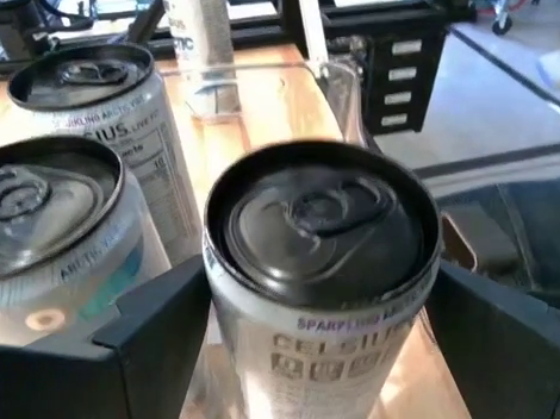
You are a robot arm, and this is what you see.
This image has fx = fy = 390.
In the wrist camera image, what side-to-side and up-down translation aligns the tool tip with the grey-white can near (x=29, y=227)? I need it in mm. Use signs: + is left and up.
=> 68, 21
how far r the fingers from the silver can near (x=322, y=226)
I need it in mm.
=> 28
